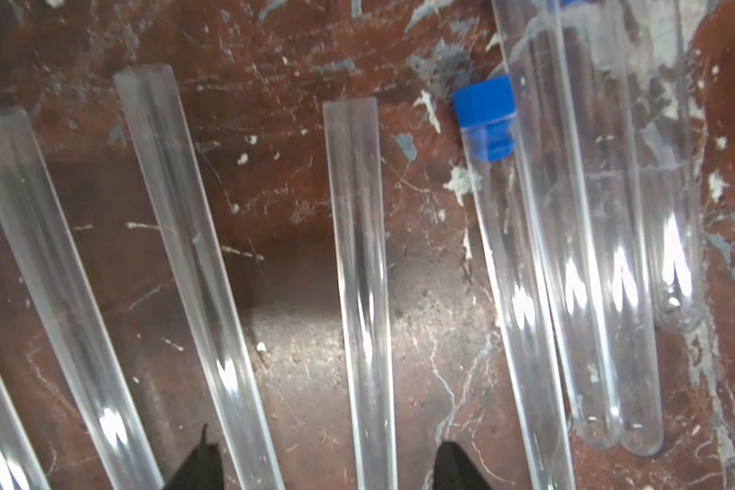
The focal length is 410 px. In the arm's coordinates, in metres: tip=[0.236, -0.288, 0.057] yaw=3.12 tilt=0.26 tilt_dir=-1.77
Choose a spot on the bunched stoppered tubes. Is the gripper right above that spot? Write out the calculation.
Bunched stoppered tubes: at (552, 186)
Where the gripper would land: (319, 361)
Error right in the image ≈ 0.072 m
Error up in the image ≈ 0.055 m
Image right, in the arm's axes = (cos(yaw), sin(yaw)) = (cos(3.12), sin(3.12)) = (-1.000, 0.022)
Image up, in the arm's axes = (-sin(yaw), cos(yaw)) = (-0.022, -1.000)
Move = error right × image right + error up × image up = 0.072 × (-1.000, 0.022) + 0.055 × (-0.022, -1.000) = (-0.073, -0.053) m
New position = tip + move = (0.236, -0.288) + (-0.073, -0.053) = (0.163, -0.341) m
Length of the move = √((-0.073)² + (-0.053)²) = 0.090 m
Lined up (within 0.02 m)? 0.090 ≥ 0.02, so no
